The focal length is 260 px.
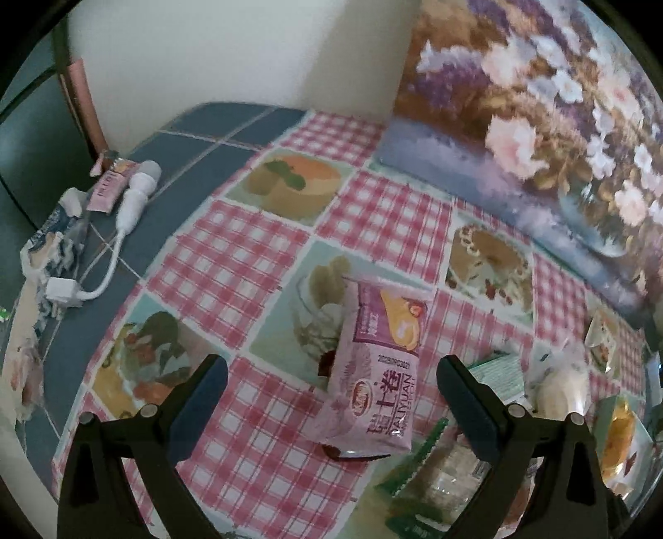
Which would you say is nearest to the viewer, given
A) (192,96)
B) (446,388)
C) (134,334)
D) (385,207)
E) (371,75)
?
(446,388)

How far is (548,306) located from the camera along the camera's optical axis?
211 mm

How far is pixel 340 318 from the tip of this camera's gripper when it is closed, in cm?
6.7

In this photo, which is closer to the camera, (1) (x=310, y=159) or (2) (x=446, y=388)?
(2) (x=446, y=388)

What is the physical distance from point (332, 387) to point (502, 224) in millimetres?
292

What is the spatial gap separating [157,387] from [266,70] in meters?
0.506

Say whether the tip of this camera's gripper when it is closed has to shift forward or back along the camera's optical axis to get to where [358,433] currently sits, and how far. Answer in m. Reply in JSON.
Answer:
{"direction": "back", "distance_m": 0.020}

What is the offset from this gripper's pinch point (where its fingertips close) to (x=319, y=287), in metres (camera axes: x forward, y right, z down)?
(0.078, -0.009, -0.032)

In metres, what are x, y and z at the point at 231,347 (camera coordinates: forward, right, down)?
(0.180, -0.076, 0.048)

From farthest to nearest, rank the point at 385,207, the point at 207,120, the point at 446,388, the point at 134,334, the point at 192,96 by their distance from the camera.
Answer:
the point at 192,96 → the point at 207,120 → the point at 385,207 → the point at 134,334 → the point at 446,388

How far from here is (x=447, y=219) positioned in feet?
0.841

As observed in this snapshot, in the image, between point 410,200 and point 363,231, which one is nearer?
point 363,231

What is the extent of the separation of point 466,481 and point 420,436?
5.4 centimetres

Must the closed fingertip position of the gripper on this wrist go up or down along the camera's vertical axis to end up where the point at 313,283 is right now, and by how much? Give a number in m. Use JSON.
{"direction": "up", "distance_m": 0.036}

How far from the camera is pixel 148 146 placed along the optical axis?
32.7cm

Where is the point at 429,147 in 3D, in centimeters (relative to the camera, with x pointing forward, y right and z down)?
(25.5, 11.8, -16.3)

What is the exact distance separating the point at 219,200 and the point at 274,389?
0.682 feet

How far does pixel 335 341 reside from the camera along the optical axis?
0.617 feet

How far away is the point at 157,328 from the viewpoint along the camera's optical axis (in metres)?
0.181

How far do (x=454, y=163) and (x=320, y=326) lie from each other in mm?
244

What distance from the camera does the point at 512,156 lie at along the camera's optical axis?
0.210 m

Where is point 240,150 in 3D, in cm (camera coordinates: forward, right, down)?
(30.3, -12.5, -18.7)

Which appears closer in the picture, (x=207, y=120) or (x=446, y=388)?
(x=446, y=388)

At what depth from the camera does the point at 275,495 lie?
0.129 metres

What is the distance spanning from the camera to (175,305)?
19.2cm

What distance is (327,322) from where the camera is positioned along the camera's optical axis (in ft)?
0.639

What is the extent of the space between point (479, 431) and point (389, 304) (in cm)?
8.5
